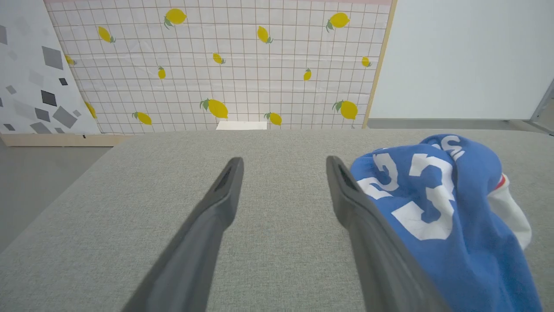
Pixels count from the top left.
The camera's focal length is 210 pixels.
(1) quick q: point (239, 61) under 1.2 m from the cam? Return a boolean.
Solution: True
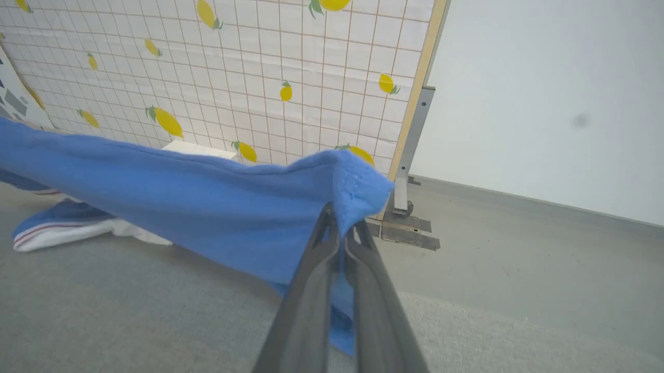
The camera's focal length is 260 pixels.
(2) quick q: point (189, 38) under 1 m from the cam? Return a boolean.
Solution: True
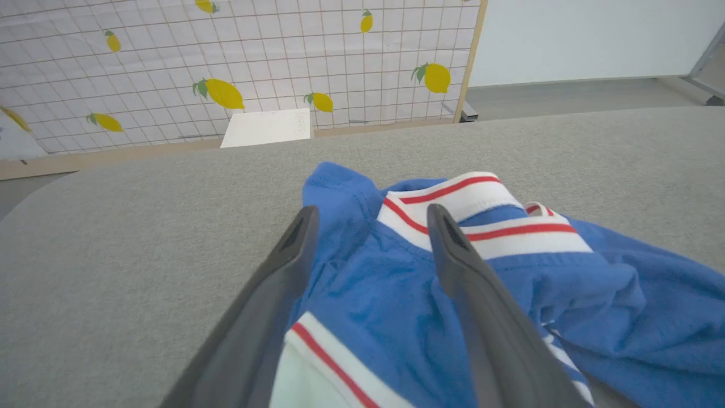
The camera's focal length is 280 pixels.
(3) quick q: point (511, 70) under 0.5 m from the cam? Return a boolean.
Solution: False
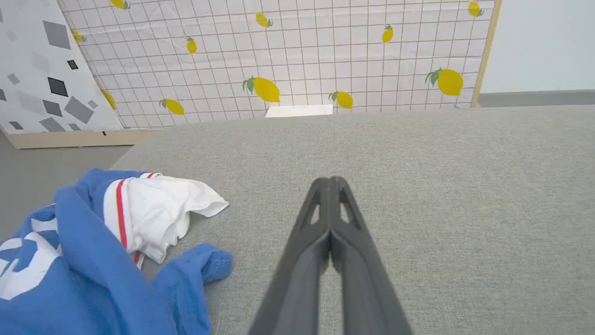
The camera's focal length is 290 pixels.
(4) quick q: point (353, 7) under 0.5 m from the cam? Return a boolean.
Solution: False
